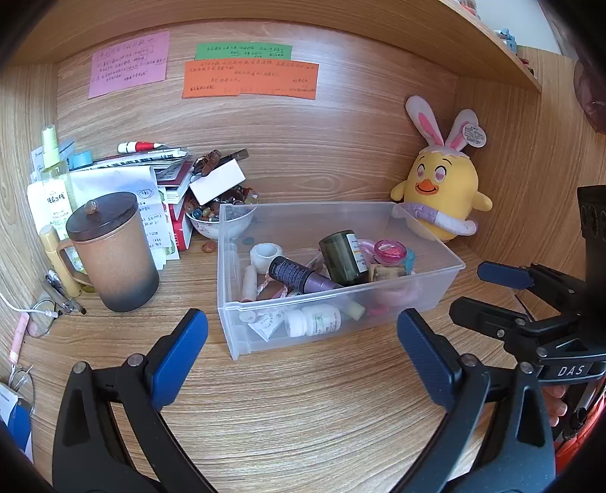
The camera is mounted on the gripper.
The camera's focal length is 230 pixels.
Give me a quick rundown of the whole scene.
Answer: A clear plastic bin full of small bottles and jars sits on a wood-grain desk, with black and blue gripper jaws in the foreground. A lidded mug, a stack of papers and a bowl of small items are on the left, and a yellow plush with bunny ears sits at the back right. Colored notes are stuck to the back panel.
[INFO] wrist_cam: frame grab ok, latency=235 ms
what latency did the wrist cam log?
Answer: The wrist cam logged a latency of 235 ms.
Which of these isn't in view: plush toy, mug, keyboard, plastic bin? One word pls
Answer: Keyboard
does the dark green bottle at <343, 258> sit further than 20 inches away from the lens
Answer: no
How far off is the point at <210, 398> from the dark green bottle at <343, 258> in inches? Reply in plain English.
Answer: They're about 7.2 inches apart.
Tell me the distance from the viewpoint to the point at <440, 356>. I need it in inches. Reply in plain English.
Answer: Estimated at 2.6 inches.
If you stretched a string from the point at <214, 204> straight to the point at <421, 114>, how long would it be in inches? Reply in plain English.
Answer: About 15.6 inches, straight-line.
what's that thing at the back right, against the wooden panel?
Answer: It's a yellow plush toy wearing pink and white bunny ears.
